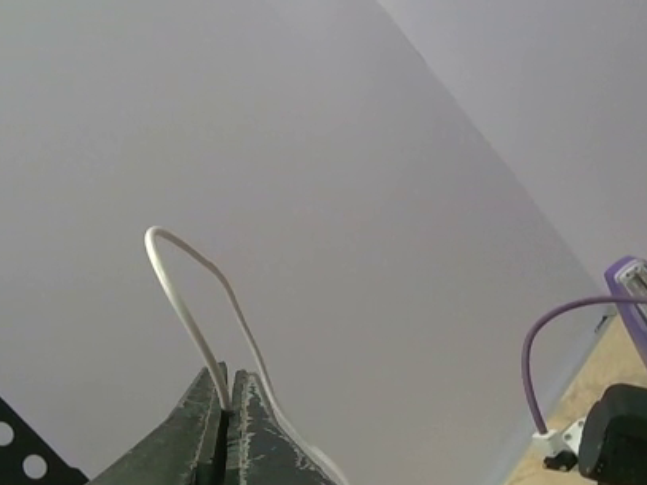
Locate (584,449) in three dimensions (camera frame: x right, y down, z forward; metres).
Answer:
(0.180, 0.144, 0.438)

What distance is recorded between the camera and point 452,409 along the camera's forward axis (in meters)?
0.906

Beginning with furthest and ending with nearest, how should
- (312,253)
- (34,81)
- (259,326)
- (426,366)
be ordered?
1. (426,366)
2. (312,253)
3. (259,326)
4. (34,81)

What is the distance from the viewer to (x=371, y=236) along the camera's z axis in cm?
89.3

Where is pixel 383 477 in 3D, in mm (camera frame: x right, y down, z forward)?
(81, 317, 827)

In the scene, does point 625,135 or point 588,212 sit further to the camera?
point 588,212

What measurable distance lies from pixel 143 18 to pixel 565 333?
2.622 feet

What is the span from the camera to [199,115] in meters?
0.788

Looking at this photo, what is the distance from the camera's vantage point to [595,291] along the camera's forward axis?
1.096 meters

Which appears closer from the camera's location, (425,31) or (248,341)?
(248,341)

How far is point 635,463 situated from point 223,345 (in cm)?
46.6

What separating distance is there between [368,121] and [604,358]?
0.510 m

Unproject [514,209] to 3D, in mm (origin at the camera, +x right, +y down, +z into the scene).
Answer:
(306, -53, 1041)

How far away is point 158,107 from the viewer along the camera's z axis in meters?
0.753

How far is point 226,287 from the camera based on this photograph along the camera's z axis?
74.8cm

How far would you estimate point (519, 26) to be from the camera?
2.932 ft

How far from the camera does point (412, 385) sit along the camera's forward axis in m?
0.880

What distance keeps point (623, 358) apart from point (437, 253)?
0.315 m

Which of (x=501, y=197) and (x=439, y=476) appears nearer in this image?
(x=439, y=476)

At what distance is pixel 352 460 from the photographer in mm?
807

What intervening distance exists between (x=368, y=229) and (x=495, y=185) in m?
0.264

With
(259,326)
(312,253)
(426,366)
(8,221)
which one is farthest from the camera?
(426,366)

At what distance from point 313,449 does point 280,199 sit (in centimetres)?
32.8
